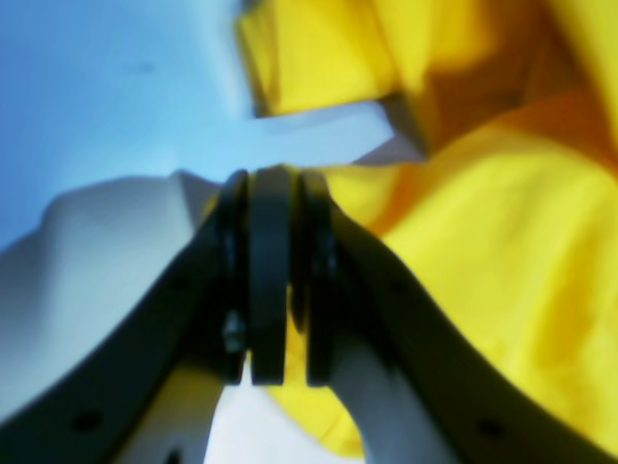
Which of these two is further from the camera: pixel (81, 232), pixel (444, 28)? pixel (444, 28)
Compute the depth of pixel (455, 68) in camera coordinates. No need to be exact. 167mm
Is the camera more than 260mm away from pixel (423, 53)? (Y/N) N
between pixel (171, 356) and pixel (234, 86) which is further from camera pixel (234, 86)
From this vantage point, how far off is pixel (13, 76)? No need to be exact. 112mm
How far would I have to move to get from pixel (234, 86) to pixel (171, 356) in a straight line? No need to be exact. 94mm
